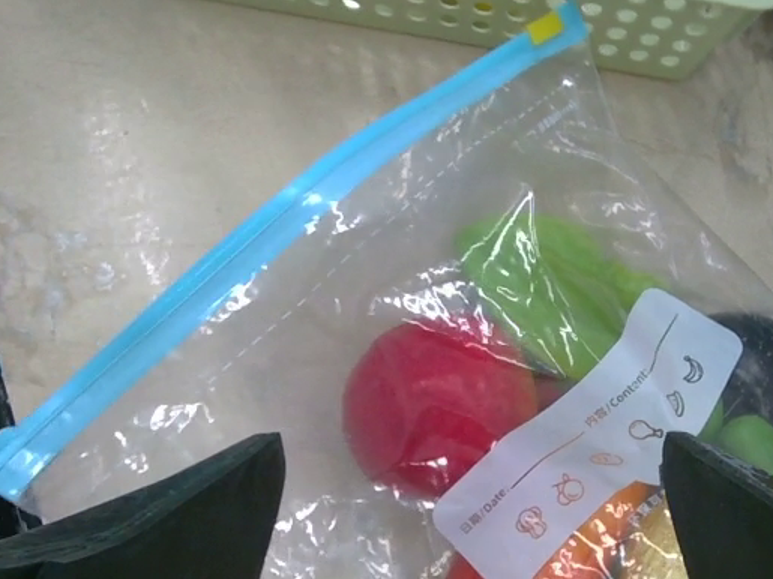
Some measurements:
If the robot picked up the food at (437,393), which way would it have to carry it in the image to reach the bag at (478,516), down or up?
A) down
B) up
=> A
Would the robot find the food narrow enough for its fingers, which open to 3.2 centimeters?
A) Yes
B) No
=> B
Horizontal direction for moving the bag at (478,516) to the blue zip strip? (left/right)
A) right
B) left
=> B
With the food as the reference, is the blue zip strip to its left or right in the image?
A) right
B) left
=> B
